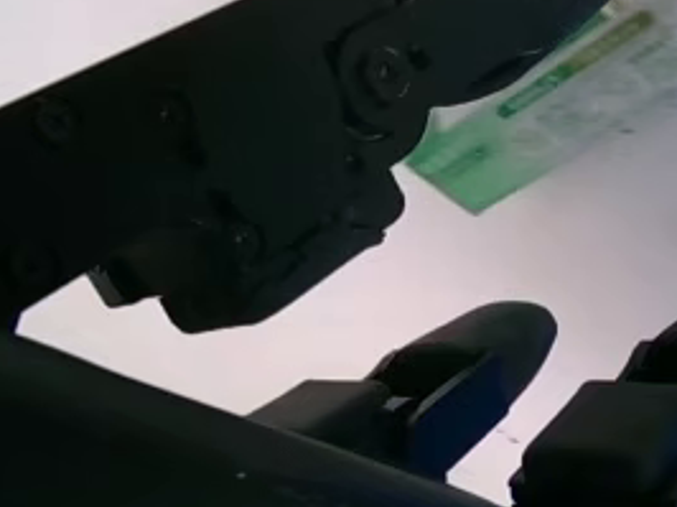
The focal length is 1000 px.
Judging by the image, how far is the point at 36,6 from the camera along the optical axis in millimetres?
303

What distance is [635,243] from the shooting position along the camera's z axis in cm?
28.5

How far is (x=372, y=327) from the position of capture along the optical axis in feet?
1.168

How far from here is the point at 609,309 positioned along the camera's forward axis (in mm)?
308

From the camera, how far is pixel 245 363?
1.310ft

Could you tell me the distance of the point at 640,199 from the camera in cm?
27.3

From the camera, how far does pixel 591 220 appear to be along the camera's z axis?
0.935ft
